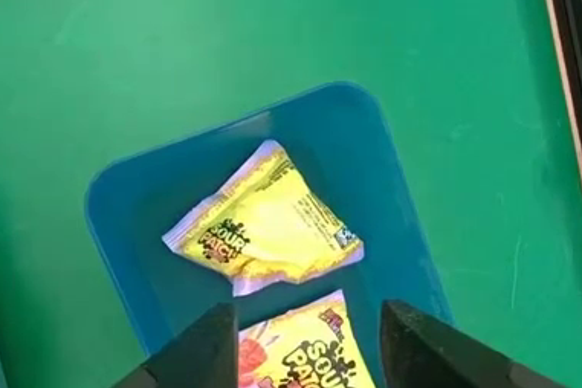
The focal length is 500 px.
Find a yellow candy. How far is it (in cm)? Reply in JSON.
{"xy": [261, 232], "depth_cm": 23.4}
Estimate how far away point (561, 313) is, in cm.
30.2
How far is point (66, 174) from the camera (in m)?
0.244
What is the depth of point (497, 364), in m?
0.074
